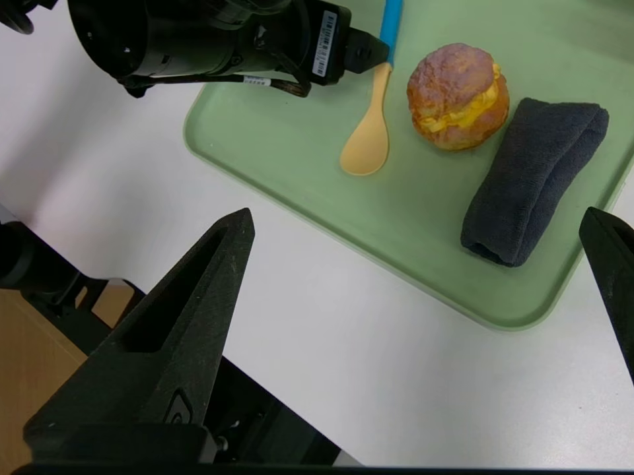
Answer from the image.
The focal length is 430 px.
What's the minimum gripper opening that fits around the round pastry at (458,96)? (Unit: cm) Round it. 7
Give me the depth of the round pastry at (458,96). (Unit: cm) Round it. 30
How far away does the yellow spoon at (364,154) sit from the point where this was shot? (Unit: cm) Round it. 37
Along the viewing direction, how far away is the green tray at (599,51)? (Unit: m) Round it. 0.33
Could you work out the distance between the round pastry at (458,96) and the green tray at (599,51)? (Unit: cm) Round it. 13
